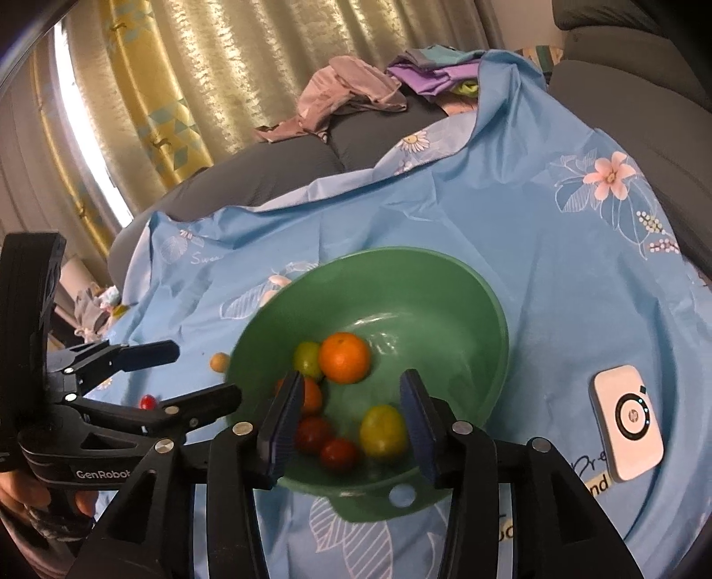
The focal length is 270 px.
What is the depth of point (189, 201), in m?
0.55
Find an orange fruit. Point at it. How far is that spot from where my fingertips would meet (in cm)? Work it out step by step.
Where the fingertips would meet: at (357, 381), depth ≈ 12.9 cm
Orange fruit: at (345, 354), depth ≈ 22.4 cm
Ahead = object depth - fingertip depth = 22.4 - 12.9 = 9.5 cm
Right of the fingertips ≈ -0.9 cm
Down from the fingertips ≈ 0.4 cm
Straight-line distance = sqrt(ahead^2 + right^2 + down^2) = sqrt(9.5^2 + (-0.9)^2 + 0.4^2) = 9.6 cm
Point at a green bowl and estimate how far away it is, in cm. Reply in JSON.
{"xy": [426, 314], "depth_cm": 24.8}
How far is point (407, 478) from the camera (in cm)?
10.3
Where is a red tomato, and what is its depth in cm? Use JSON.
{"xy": [315, 431], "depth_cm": 19.3}
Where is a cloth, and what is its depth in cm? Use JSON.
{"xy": [349, 85], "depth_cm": 45.5}
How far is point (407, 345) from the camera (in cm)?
24.6
